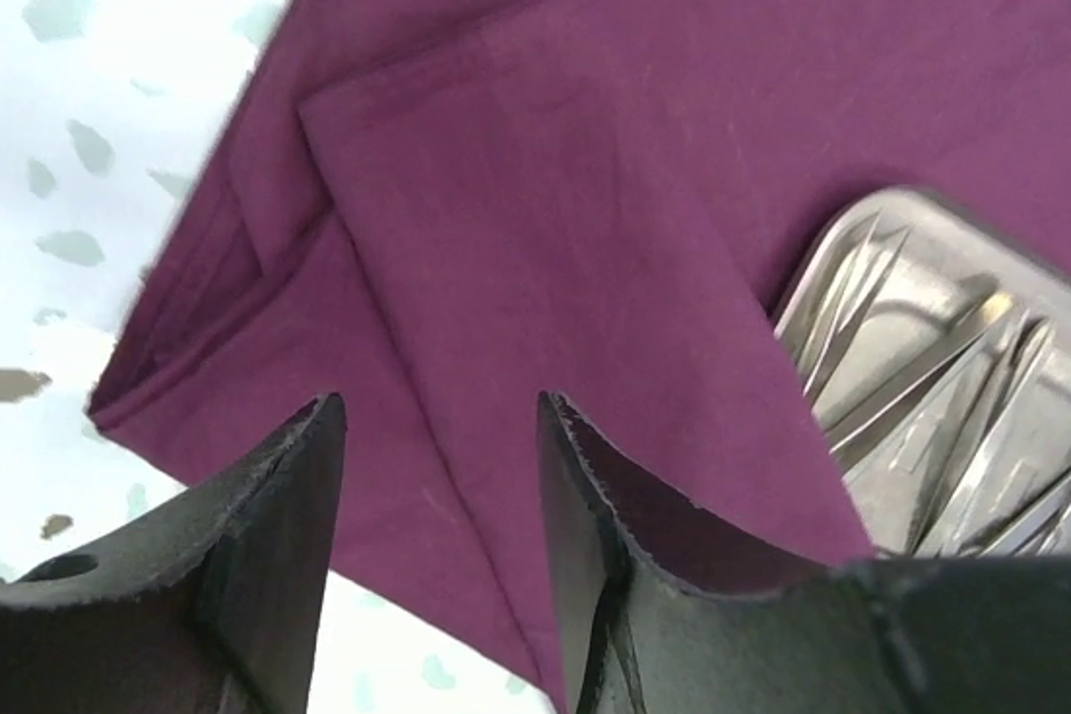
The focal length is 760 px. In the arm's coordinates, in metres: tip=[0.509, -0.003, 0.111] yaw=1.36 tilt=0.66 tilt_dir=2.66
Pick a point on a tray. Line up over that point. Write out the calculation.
Tray: pixel (951, 260)
Spot straight below the gripper: (392, 295)
Error right in the picture: about 0.205 m
Error up in the picture: about 0.005 m
Picture right, in the arm's axes = (cos(yaw), sin(yaw)) = (cos(1.36), sin(1.36)) = (0.209, 0.978)
Picture up, in the arm's axes = (-sin(yaw), cos(yaw)) = (-0.978, 0.209)
Move = error right * picture right + error up * picture up = 0.205 * (0.209, 0.978) + 0.005 * (-0.978, 0.209) = (0.038, 0.202) m
Target = tip + move = (0.509, -0.003) + (0.038, 0.202) = (0.547, 0.199) m
Distance to move = sqrt(0.038^2 + 0.202^2) = 0.206 m
Lined up already (within 0.02 m)? 0.206 >= 0.02, so no
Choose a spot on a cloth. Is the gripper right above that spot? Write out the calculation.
Cloth: pixel (598, 47)
Spot straight below the gripper: (392, 295)
Error right in the picture: about 0.064 m
Error up in the picture: about 0.076 m
Picture right, in the arm's axes = (cos(yaw), sin(yaw)) = (cos(1.36), sin(1.36)) = (0.209, 0.978)
Picture up, in the arm's axes = (-sin(yaw), cos(yaw)) = (-0.978, 0.209)
Move = error right * picture right + error up * picture up = 0.064 * (0.209, 0.978) + 0.076 * (-0.978, 0.209) = (-0.061, 0.078) m
Target = tip + move = (0.509, -0.003) + (-0.061, 0.078) = (0.448, 0.075) m
Distance to move = sqrt((-0.061)^2 + 0.078^2) = 0.099 m
Lined up (within 0.02 m)? 0.099 >= 0.02, so no
